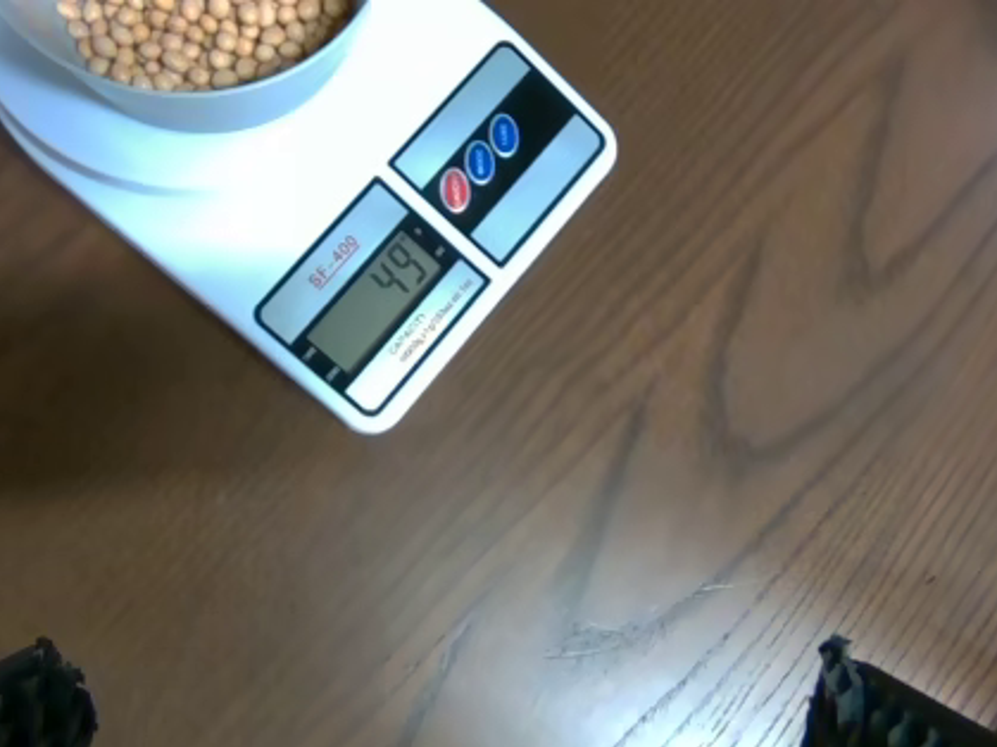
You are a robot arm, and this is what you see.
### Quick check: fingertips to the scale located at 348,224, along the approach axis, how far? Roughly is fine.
20 centimeters.

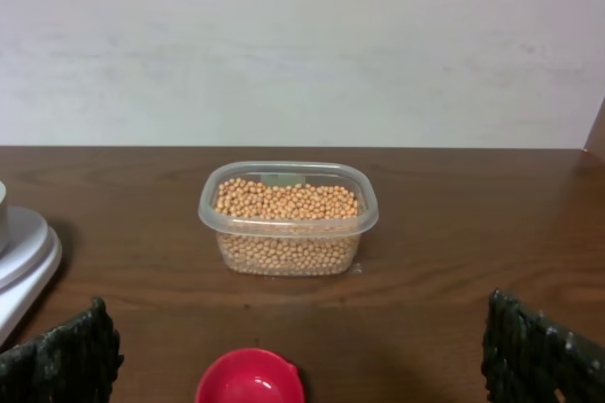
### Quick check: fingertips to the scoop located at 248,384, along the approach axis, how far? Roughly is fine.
10 centimeters.

